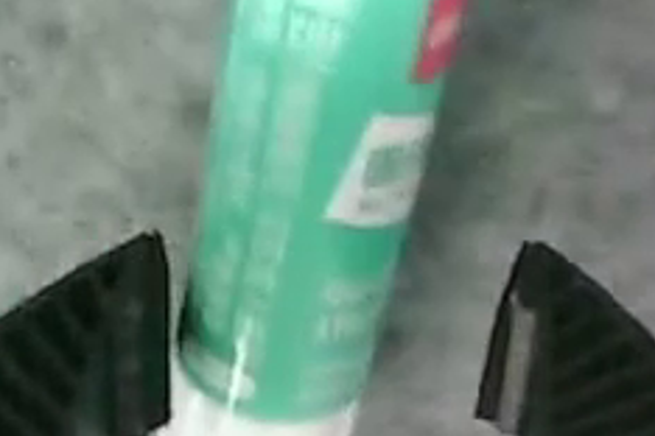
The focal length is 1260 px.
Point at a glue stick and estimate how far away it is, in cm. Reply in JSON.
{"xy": [368, 32], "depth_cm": 10.4}
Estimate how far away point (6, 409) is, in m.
0.10
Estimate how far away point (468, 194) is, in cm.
13.0
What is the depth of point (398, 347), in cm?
13.9
